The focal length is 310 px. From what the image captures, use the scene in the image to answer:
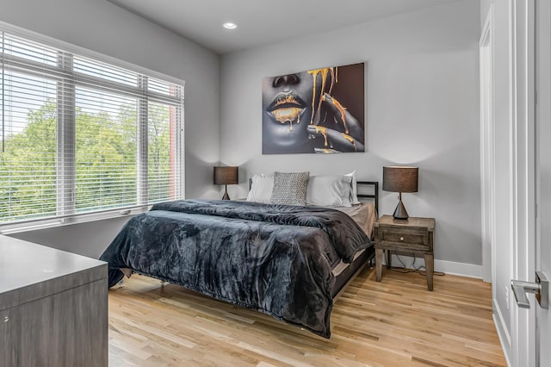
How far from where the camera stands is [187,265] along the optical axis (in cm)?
243

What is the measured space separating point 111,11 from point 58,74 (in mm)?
956

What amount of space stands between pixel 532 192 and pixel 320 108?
2957 millimetres

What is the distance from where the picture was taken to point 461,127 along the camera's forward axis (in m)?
3.28

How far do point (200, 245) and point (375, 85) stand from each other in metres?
2.74

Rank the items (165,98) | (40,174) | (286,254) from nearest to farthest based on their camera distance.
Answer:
(286,254), (40,174), (165,98)

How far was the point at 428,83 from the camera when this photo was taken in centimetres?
342

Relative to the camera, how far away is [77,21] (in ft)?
9.93

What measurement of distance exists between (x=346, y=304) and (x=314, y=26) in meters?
3.20

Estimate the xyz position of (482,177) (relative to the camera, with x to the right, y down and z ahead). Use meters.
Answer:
(2.07, -0.06, 3.11)

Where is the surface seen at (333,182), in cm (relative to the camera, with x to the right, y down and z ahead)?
(66, -1, 355)

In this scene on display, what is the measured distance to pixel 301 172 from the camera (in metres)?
3.98

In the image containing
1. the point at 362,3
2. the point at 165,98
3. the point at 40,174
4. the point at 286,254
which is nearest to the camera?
the point at 286,254

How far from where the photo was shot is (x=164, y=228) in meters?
2.62

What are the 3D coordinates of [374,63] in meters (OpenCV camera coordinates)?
(1.17, -1.43, 3.71)

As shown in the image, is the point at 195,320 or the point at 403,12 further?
the point at 403,12

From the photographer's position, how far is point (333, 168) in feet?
13.1

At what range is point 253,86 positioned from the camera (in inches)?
181

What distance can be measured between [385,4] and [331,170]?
6.29 feet

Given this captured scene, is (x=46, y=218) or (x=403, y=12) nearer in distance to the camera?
(x=46, y=218)

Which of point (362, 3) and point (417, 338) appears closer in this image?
point (417, 338)

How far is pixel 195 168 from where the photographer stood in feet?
14.8

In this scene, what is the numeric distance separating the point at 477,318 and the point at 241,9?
368 cm
